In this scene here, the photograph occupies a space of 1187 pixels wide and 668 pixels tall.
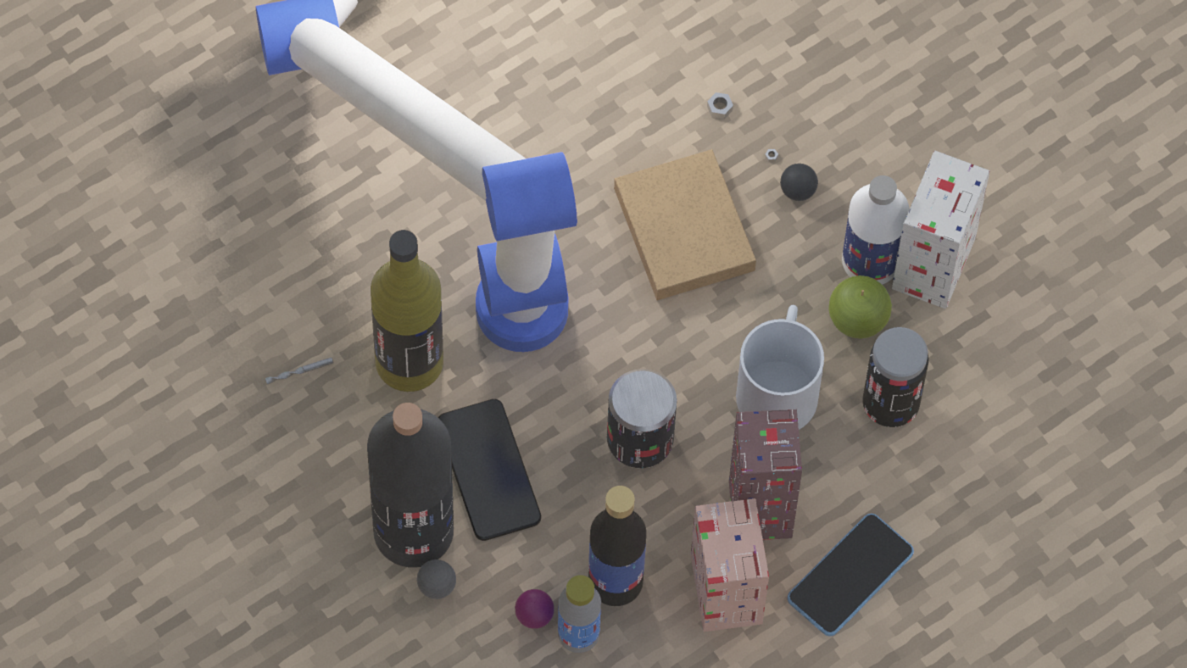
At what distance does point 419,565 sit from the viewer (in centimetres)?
493.3

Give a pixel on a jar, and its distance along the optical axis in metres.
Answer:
[895, 377], 4.896 metres

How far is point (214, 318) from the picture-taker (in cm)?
505.9

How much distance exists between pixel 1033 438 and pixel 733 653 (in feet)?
1.38

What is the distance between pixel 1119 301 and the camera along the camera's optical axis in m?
5.09

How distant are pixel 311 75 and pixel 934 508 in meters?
0.84

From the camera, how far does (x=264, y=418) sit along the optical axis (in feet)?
16.43

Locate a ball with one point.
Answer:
(799, 181)

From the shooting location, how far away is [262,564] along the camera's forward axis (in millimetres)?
4937

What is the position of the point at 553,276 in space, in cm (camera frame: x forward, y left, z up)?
(494.5, 4.4, 6.2)

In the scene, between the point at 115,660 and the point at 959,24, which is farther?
the point at 959,24

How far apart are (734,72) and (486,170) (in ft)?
1.89

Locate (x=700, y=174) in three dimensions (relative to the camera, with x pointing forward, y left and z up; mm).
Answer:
(5113, -121, 180)

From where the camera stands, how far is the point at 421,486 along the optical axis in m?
4.74

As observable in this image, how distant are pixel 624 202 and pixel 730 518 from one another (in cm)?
45.7

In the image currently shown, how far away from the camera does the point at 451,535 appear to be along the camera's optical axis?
16.188 ft

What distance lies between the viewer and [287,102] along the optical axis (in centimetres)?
517.3
